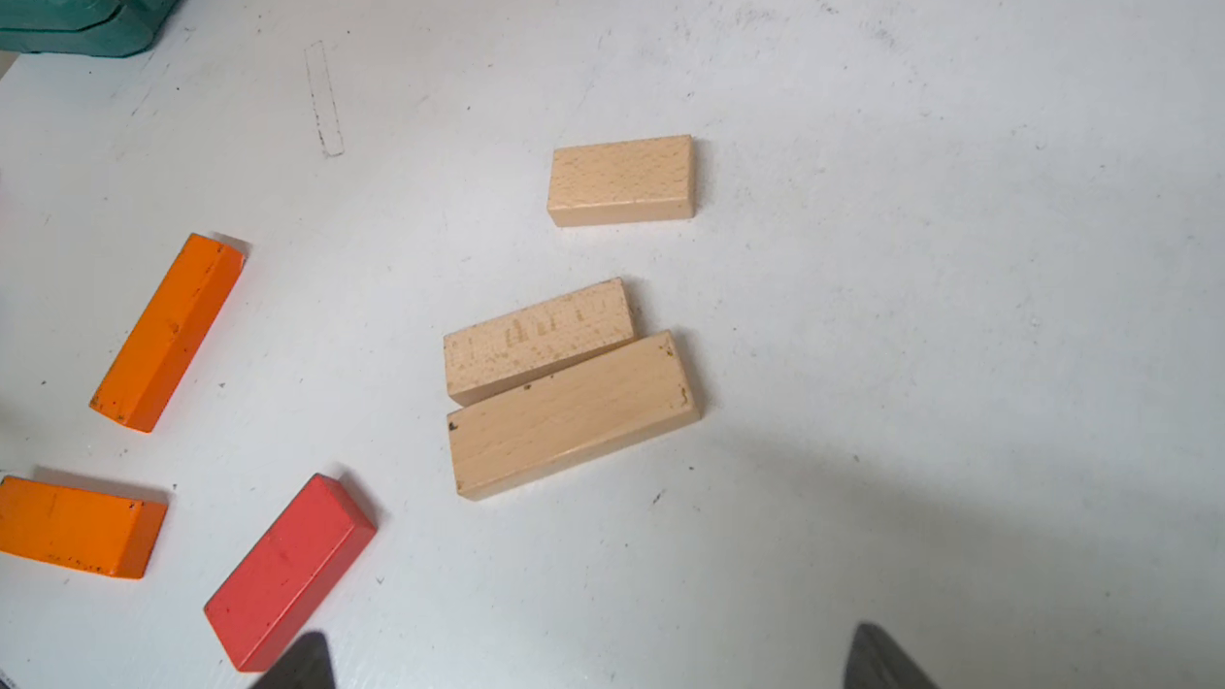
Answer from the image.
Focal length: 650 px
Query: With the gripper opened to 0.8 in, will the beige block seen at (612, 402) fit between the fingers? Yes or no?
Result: No
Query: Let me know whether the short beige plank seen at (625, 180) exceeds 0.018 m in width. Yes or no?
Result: Yes
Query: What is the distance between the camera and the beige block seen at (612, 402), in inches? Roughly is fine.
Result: It's 9 in away.
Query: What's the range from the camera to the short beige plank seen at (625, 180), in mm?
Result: The short beige plank seen at (625, 180) sits about 271 mm away.
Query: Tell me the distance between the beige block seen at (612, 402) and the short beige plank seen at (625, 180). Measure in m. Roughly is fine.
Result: About 0.09 m, straight-line.
